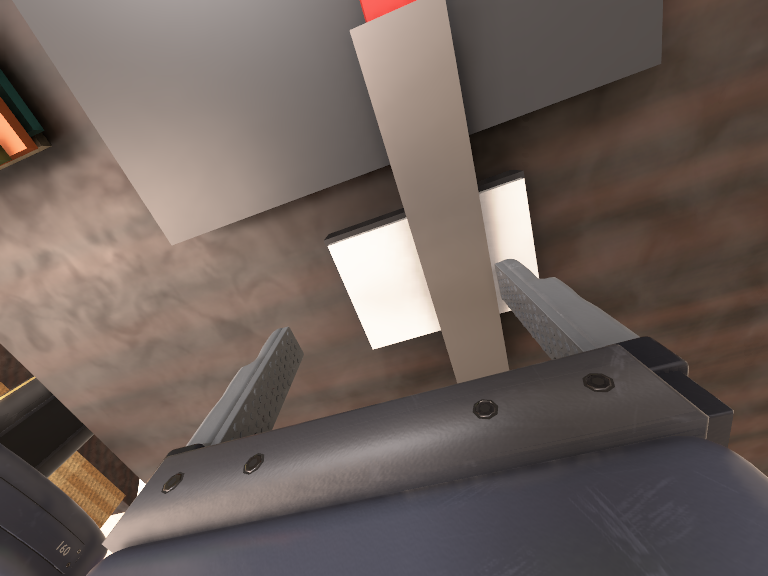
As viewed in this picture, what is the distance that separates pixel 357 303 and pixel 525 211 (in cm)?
12.1

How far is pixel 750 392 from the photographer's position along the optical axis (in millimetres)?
264

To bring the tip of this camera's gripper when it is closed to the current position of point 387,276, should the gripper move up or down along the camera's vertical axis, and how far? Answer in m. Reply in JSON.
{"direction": "up", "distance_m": 0.020}

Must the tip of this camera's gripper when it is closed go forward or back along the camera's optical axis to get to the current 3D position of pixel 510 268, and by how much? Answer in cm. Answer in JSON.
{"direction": "back", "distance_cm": 2.4}

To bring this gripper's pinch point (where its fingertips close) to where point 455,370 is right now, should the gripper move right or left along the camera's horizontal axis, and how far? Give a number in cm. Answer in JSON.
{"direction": "right", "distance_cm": 5.0}

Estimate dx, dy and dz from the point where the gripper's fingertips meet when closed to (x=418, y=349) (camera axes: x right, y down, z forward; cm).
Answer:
(2.5, 3.9, 9.4)

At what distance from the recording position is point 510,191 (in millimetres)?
173

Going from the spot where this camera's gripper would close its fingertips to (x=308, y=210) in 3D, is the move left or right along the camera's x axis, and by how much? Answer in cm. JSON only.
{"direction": "left", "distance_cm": 5.7}

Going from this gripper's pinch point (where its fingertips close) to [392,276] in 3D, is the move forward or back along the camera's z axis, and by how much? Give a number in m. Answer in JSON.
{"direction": "forward", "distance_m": 0.041}

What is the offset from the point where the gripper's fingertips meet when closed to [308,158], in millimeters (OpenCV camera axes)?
(-46, -83, 6)

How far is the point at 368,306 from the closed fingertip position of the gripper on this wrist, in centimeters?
5.2

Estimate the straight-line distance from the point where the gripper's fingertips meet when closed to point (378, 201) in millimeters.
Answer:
85

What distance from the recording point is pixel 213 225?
17.7 cm

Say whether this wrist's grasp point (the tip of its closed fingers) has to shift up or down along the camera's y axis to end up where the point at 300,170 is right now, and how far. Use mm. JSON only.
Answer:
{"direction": "up", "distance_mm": 78}

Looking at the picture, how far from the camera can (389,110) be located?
137 mm

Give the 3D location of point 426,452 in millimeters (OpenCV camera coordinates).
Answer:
(8, 29, 53)

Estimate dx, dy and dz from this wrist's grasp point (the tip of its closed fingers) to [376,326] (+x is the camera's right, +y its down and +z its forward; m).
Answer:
(-0.010, 0.015, 0.056)

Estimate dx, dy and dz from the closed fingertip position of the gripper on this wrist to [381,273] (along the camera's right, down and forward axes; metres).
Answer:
(-0.006, -0.022, 0.040)

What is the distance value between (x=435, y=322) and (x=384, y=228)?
0.251 ft
